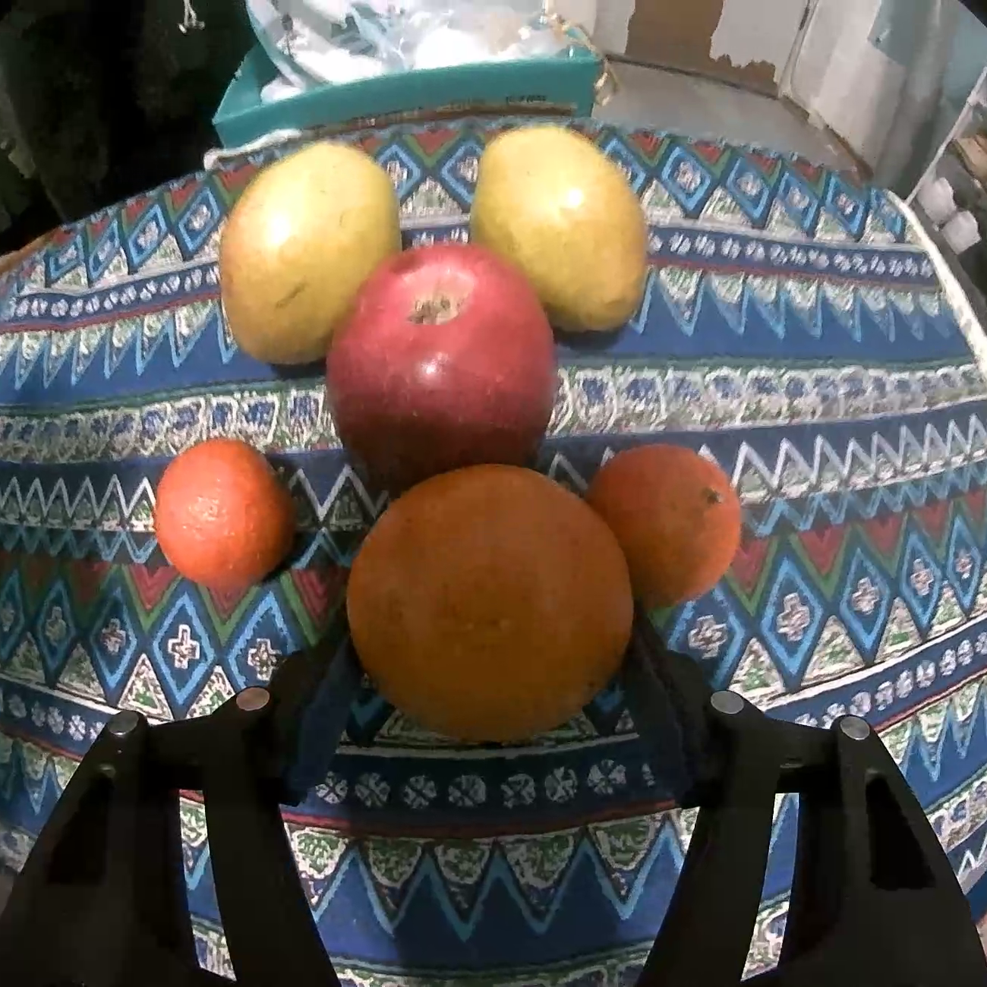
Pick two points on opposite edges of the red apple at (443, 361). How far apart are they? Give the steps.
Physical size ≈ 6.1 cm
Opposite edges: (327, 387), (552, 338)
Size in pixels = √((552 - 327)² + (387 - 338)²) = 230 px
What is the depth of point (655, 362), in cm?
16.7
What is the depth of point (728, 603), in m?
0.138
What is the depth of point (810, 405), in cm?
15.8
